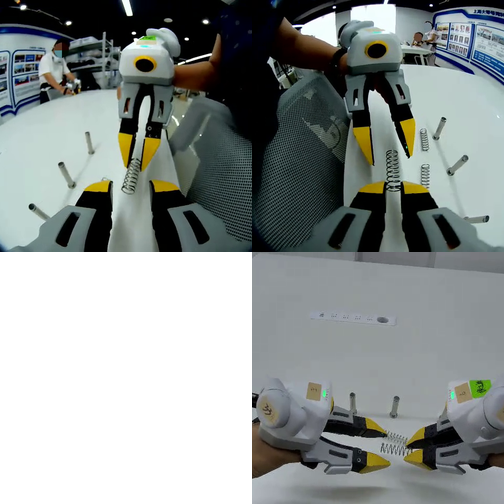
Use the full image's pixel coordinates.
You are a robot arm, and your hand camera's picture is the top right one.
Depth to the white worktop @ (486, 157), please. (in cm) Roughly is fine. 16 centimetres
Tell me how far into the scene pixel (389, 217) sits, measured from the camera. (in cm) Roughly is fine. 13 centimetres
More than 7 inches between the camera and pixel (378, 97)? yes
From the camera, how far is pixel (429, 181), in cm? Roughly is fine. 16 centimetres
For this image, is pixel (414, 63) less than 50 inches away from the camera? no
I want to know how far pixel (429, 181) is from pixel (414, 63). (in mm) 2519 millimetres
